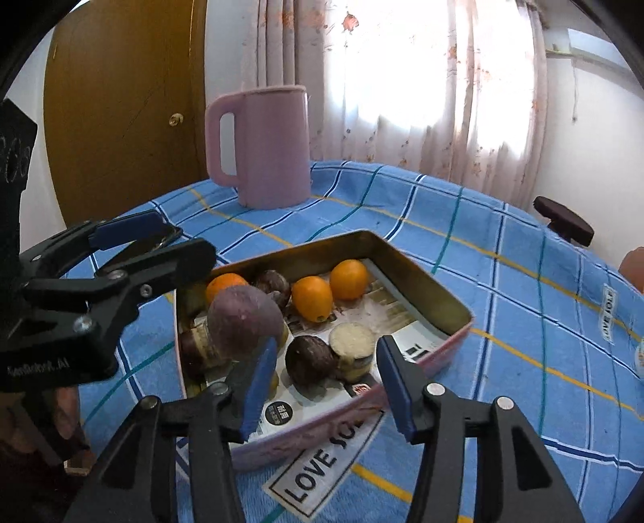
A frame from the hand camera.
The real-world distance between the open metal tin @ (x=438, y=297) and the tall pink jug @ (x=267, y=148) is approximately 33.1cm.
The big dull purple fruit @ (x=243, y=317) is at a depth of 13.1cm.
From where the picture was taken, the open metal tin @ (x=438, y=297) is about 18.8cm away.
